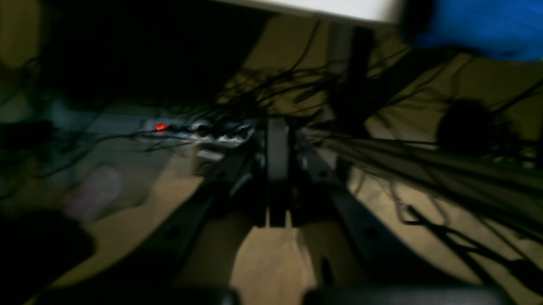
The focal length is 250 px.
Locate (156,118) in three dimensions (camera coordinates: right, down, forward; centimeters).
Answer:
(-32.6, -9.6, 71.9)

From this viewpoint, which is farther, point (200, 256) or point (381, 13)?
point (381, 13)

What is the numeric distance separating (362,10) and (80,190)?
86.7cm

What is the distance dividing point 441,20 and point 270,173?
111 millimetres

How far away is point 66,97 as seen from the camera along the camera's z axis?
0.68 metres

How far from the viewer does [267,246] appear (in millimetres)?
911

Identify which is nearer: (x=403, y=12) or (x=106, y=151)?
(x=403, y=12)

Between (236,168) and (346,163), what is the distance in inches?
32.32

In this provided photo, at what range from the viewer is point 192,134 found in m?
0.73

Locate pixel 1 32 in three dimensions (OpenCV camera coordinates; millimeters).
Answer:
(-694, -309, 638)

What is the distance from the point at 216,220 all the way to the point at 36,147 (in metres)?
0.90

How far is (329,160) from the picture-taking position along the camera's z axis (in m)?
0.85

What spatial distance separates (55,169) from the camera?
716 mm

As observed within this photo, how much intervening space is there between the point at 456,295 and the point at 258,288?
40.04 inches

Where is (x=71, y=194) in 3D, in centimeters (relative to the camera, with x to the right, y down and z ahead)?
(-57.3, 12.0, 73.0)

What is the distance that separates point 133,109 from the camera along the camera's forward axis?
707 millimetres

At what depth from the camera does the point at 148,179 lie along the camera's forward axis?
0.77 meters

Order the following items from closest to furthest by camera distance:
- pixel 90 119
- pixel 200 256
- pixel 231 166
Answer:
pixel 200 256 → pixel 231 166 → pixel 90 119

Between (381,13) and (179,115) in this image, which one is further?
(179,115)

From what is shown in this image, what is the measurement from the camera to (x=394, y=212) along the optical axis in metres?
0.97

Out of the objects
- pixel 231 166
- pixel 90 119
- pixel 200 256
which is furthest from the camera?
pixel 90 119

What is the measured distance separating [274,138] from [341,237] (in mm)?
49

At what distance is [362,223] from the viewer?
6.5cm
